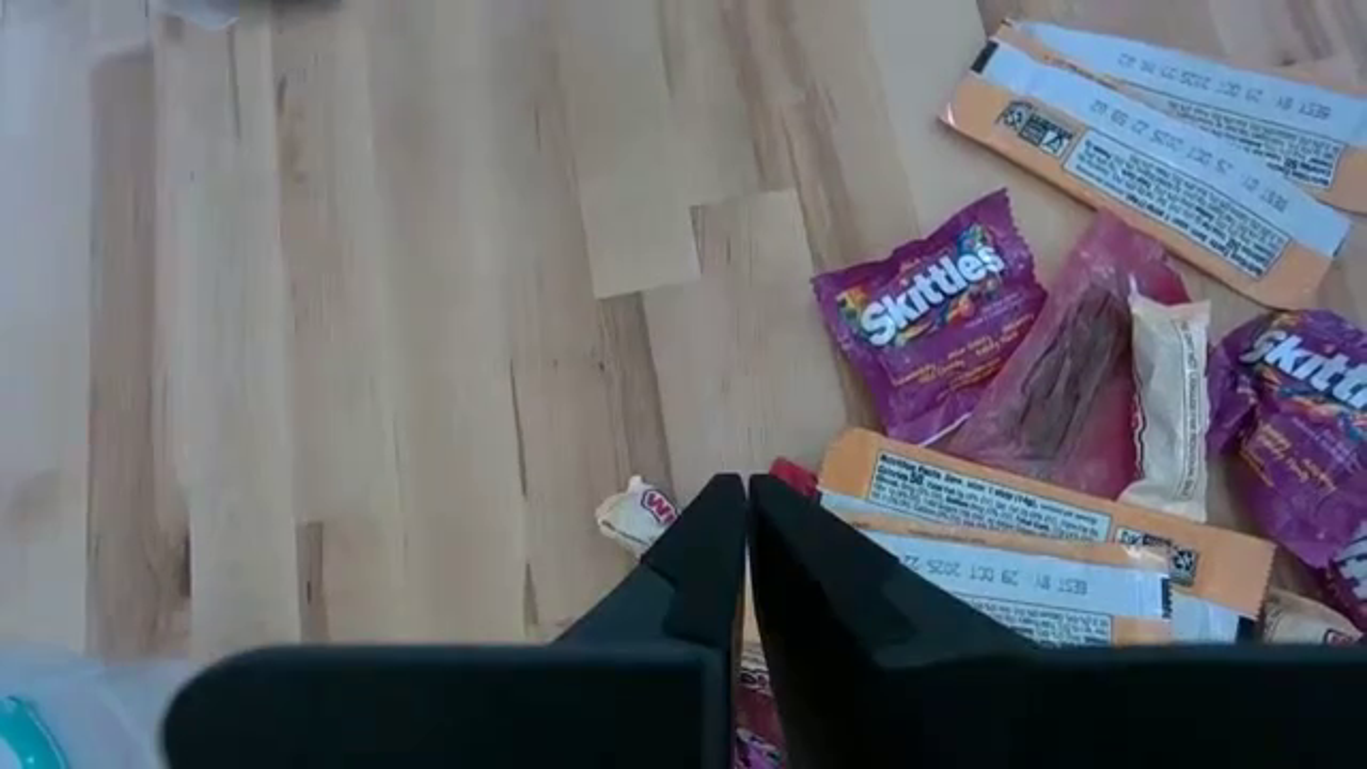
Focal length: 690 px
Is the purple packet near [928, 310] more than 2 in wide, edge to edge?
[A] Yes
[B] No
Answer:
A
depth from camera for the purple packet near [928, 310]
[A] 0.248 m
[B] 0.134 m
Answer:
A
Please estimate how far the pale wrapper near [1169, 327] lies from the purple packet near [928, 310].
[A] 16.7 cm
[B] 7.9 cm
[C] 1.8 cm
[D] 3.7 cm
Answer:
B
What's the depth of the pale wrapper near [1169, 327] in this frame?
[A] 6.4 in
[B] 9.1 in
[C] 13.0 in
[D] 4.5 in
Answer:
B
